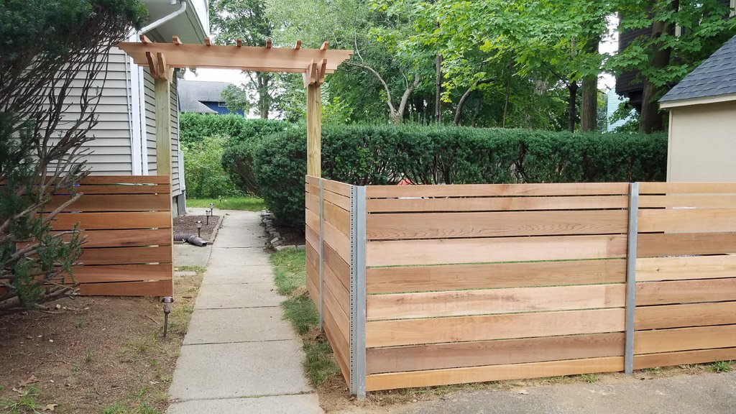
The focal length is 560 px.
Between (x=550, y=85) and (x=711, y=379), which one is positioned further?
(x=550, y=85)

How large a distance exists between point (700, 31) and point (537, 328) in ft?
31.6

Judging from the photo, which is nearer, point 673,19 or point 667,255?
point 667,255

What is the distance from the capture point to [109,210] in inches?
216

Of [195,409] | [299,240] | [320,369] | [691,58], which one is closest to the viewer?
[195,409]

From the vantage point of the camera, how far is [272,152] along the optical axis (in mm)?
8992

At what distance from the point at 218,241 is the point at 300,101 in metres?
18.7

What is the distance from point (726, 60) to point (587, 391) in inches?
286

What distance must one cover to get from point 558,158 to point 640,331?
6.11 metres

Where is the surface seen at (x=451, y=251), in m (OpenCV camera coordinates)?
(0.54, 0.29, 3.57)

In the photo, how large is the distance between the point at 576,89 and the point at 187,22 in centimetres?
1246

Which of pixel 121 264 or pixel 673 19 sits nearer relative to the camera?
pixel 121 264

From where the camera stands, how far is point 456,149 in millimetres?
9125

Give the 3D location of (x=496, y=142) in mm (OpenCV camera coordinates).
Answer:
(2114, -1060, 9195)

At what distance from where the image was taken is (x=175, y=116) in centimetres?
1266

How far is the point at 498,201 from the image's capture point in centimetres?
362

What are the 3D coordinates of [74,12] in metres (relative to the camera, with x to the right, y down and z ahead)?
(-2.15, -1.42, 4.08)

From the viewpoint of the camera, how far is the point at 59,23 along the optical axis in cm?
411

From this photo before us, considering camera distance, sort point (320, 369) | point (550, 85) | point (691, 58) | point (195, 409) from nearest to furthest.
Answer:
point (195, 409)
point (320, 369)
point (691, 58)
point (550, 85)

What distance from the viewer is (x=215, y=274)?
7500 mm

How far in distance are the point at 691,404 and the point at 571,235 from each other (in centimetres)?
125

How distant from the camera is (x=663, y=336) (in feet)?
13.1

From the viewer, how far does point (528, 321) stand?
3.71 metres
